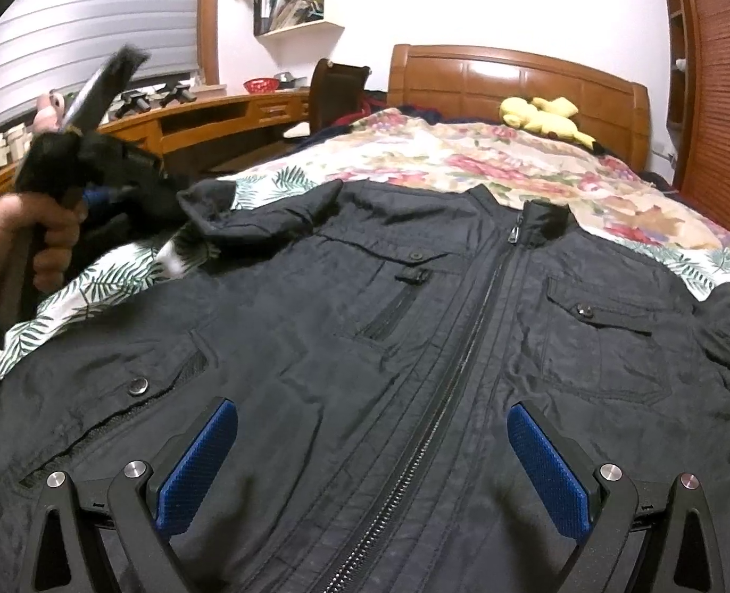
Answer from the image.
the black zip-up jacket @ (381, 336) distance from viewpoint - 23 cm
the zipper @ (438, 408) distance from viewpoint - 17 cm
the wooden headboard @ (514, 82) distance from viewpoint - 129 cm
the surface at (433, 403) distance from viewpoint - 17 cm
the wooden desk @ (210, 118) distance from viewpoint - 118 cm
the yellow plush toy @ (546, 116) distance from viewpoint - 119 cm
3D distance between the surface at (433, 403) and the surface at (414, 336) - 6 cm
